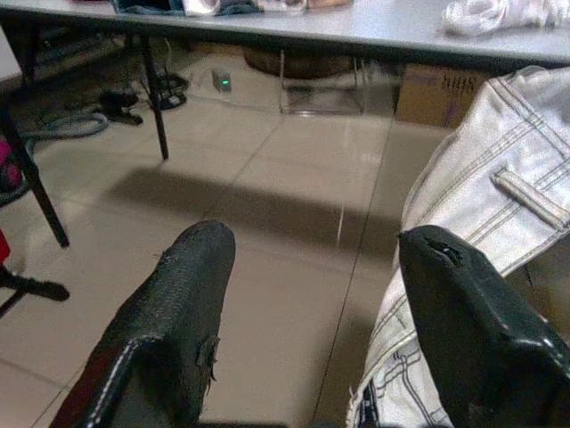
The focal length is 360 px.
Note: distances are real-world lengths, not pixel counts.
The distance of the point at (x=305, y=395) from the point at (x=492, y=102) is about 73.4 cm.
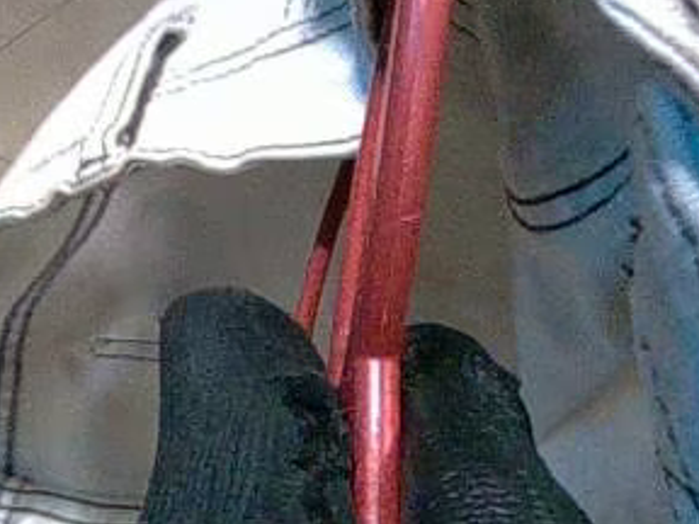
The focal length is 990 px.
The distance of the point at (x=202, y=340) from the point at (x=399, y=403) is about 1.7 cm.
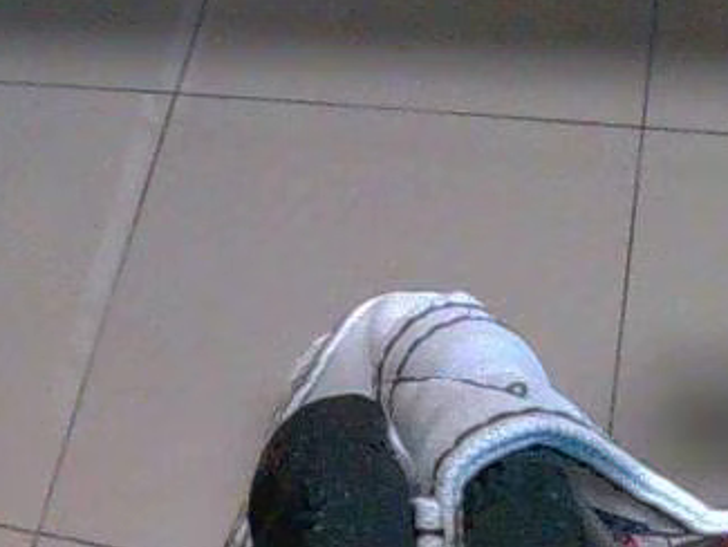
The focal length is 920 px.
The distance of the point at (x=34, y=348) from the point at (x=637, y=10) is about 76.0 cm.
